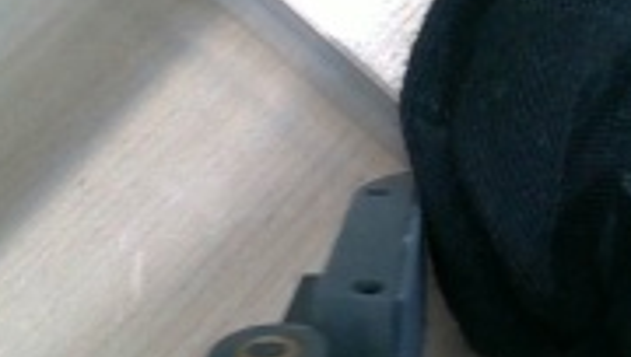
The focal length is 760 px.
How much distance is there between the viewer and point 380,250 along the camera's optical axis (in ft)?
0.28

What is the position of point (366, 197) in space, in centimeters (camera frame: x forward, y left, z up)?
(10.0, -0.7, -0.3)

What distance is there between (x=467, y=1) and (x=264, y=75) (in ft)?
0.11

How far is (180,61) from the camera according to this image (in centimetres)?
12.2

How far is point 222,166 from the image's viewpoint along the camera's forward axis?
120 mm

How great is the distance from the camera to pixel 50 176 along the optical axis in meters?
0.12

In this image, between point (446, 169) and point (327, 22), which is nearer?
point (446, 169)

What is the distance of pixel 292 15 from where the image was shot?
0.12 m

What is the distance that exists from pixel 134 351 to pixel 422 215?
0.153 ft

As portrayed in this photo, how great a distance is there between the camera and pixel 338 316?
7.7cm

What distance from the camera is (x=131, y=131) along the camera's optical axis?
120 mm

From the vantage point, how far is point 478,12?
11.3cm

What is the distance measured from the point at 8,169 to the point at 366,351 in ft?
0.21

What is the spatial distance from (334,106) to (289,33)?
0.01 meters

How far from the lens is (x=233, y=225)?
11.9 centimetres

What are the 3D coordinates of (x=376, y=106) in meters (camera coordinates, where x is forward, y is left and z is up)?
(0.120, -0.010, 0.011)

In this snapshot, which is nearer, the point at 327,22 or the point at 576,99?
the point at 576,99

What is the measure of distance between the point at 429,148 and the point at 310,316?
3.5cm

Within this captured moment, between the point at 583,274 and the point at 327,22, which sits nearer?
the point at 583,274

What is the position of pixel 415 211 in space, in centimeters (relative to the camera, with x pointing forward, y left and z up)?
(9.5, -1.3, -0.4)

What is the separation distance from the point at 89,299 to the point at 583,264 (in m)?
0.07
